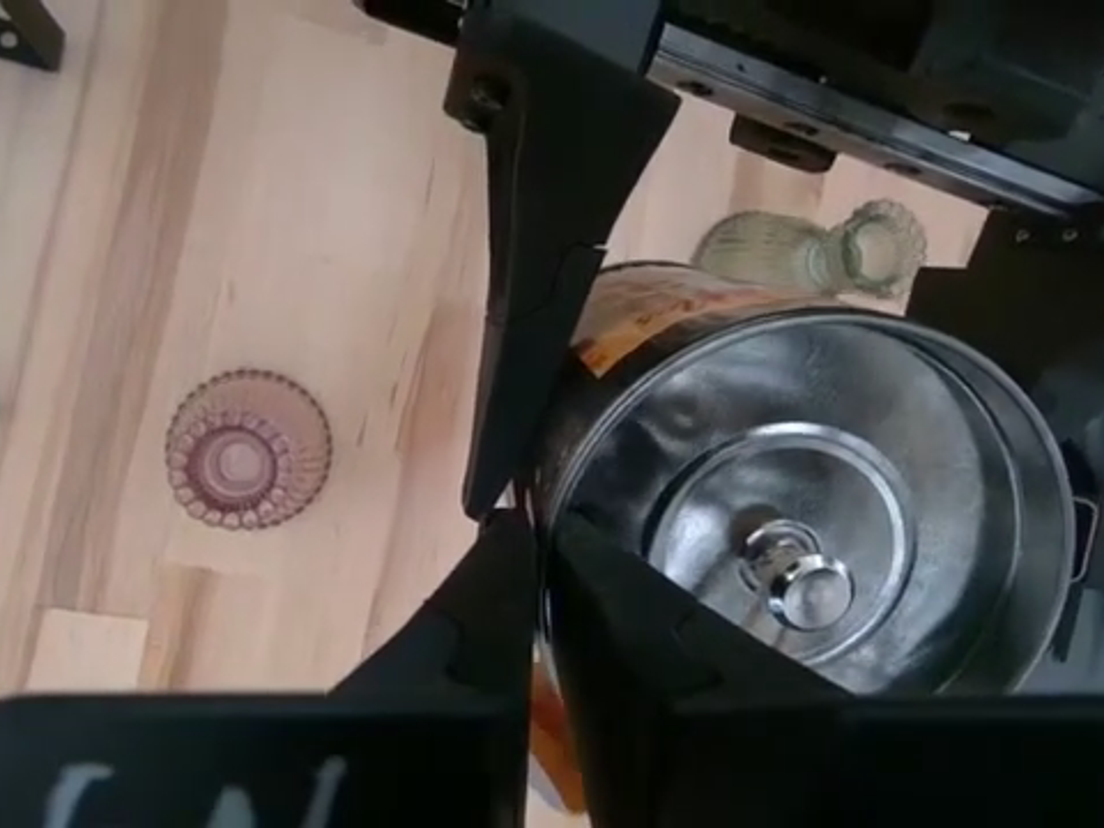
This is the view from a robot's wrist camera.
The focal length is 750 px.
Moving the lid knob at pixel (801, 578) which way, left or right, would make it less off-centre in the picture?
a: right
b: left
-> b
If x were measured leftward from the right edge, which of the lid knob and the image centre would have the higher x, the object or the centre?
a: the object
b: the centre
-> b
